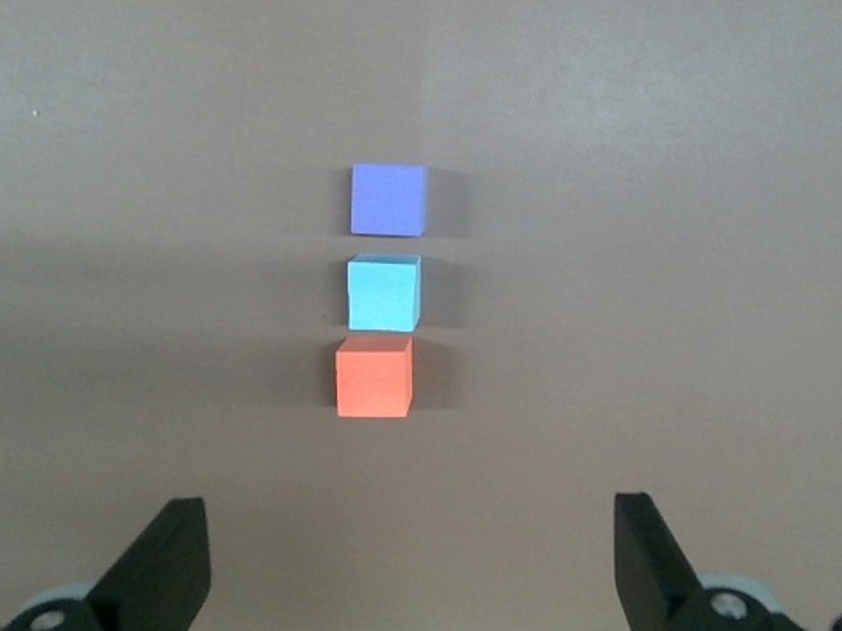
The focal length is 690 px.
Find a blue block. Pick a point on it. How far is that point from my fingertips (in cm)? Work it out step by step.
Where the fingertips would meet: at (412, 507), depth ~ 16.4 cm
Blue block: at (384, 284), depth ~ 60.6 cm
Forward = object depth - fingertip depth = 60.6 - 16.4 = 44.2 cm
Right of the fingertips ~ -5.3 cm
Down from the fingertips ~ -3.5 cm
Distance = sqrt(forward**2 + right**2 + down**2) = sqrt(44.2**2 + (-5.3)**2 + (-3.5)**2) = 44.7 cm
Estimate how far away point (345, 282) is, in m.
0.67
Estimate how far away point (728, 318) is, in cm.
65.8
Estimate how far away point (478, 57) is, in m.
0.63
